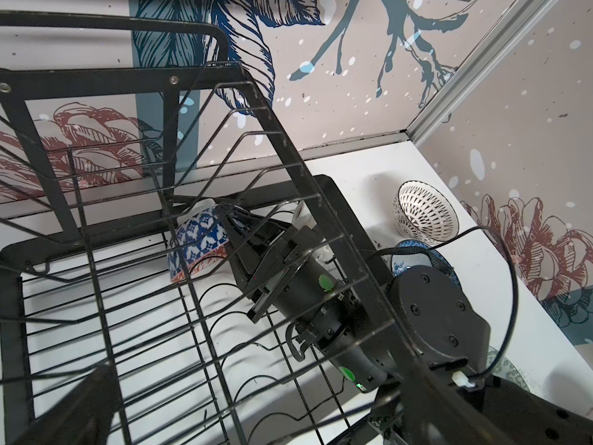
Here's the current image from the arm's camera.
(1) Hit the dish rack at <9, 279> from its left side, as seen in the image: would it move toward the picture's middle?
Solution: yes
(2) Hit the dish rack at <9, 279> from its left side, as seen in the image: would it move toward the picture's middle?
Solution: yes
